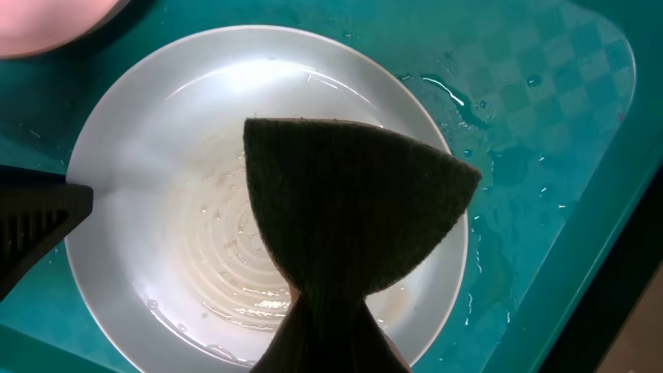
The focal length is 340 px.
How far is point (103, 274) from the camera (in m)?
0.170
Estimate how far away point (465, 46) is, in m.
0.155
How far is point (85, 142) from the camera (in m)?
0.154
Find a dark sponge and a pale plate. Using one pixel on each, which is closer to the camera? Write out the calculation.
Dark sponge: pixel (352, 219), depth ≈ 7.2 cm
Pale plate: pixel (188, 146), depth ≈ 16.6 cm
Compare the depths: 7.2 < 16.6
Answer: dark sponge
